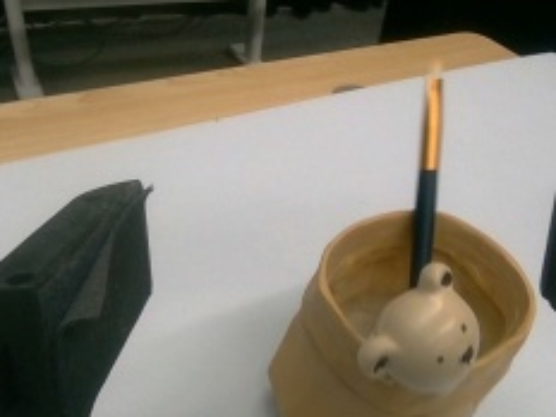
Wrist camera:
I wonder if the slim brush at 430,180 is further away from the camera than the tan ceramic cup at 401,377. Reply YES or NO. YES
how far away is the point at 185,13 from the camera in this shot Roughly 212 centimetres from the viewpoint.
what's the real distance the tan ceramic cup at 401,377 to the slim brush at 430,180 It's about 8 centimetres.
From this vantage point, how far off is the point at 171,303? Close to 25 centimetres.
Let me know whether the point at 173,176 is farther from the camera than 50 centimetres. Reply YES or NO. NO
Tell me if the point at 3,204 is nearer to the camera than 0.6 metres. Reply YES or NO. YES
